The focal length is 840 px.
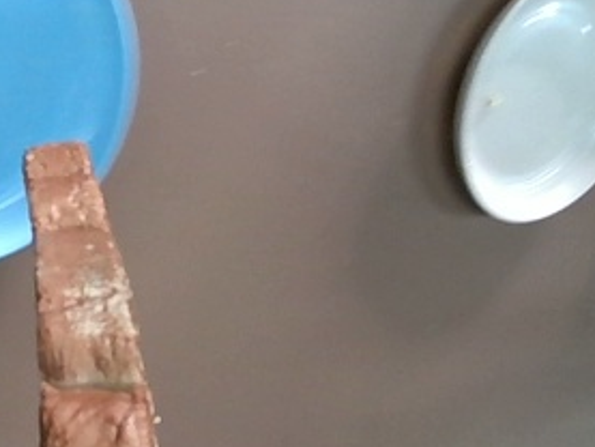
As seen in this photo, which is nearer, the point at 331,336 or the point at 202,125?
the point at 202,125

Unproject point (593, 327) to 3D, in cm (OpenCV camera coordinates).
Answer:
(28.6, 10.3, 86.3)

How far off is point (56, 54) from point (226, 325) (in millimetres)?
235

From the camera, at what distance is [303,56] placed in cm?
53.1

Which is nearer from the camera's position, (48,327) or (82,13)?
(48,327)

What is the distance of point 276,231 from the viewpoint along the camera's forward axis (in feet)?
1.875

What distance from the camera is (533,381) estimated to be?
0.839 metres

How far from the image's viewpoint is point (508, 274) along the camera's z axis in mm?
745

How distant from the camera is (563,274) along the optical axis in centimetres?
79.6

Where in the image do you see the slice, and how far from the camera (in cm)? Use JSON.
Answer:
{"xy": [95, 377], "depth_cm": 12.5}

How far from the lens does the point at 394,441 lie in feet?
2.451

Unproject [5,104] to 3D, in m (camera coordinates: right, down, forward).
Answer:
(-0.152, -0.062, 0.418)

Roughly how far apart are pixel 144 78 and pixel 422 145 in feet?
0.765

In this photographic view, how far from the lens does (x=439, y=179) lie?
2.125 ft

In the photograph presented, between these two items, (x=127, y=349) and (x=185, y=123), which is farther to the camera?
(x=185, y=123)

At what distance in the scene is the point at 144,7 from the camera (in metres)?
0.454

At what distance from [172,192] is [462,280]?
30.0 cm

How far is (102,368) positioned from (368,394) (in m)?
0.592
